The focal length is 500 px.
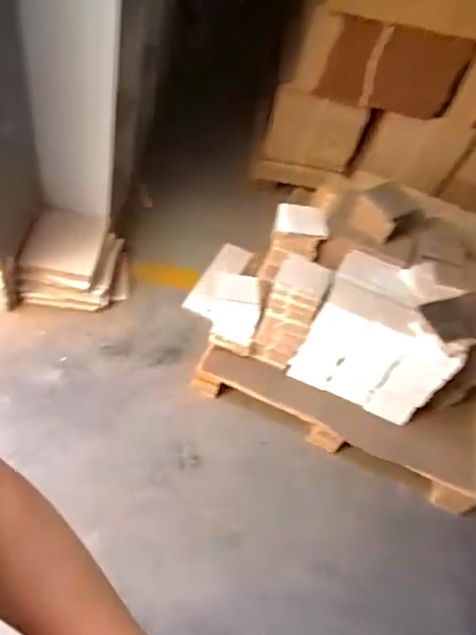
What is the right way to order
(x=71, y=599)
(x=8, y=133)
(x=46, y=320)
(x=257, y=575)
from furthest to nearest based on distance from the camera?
(x=46, y=320) → (x=8, y=133) → (x=257, y=575) → (x=71, y=599)

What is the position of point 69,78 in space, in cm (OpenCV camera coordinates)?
(-44.1, -60.1, 130.4)

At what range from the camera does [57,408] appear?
142.3 centimetres

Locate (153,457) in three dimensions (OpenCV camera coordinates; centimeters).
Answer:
(-25.5, 41.8, 141.2)

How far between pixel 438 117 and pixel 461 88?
12.0 cm

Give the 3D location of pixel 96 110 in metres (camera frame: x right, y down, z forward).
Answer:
(-0.402, -0.560, 1.410)

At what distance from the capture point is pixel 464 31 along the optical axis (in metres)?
1.805

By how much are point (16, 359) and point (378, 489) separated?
3.764ft

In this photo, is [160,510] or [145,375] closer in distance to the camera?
[160,510]

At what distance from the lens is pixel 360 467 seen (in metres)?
1.442

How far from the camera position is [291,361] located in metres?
1.485

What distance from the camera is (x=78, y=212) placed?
5.404 feet

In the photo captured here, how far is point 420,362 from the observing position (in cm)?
132.8

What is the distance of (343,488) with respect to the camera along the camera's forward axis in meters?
1.396

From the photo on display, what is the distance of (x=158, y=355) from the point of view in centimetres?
157.1

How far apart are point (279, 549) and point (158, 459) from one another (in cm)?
41.3

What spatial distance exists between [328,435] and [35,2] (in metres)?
1.302

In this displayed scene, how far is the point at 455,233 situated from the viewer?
5.080 feet

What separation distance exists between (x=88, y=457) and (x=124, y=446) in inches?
4.32

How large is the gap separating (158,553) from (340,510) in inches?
20.01

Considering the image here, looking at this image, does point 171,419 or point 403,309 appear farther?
point 171,419

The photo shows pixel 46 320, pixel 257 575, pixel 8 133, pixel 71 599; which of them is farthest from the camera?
pixel 46 320

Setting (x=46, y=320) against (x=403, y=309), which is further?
(x=46, y=320)
